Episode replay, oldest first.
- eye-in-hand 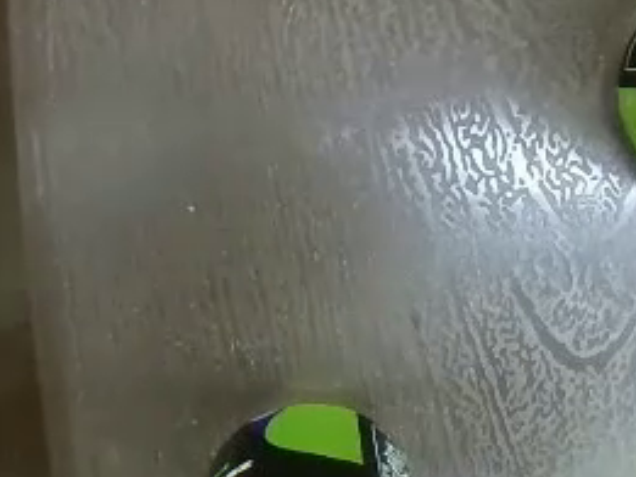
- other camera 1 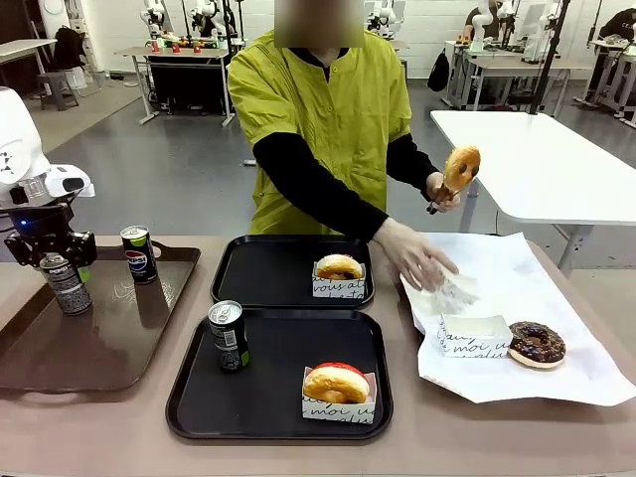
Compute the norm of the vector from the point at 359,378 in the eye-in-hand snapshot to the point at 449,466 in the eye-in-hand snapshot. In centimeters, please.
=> about 3.4 centimeters
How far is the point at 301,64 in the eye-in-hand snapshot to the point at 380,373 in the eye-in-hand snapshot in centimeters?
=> about 7.6 centimeters
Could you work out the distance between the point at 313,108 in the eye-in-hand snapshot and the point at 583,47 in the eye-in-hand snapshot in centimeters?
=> about 6.4 centimeters
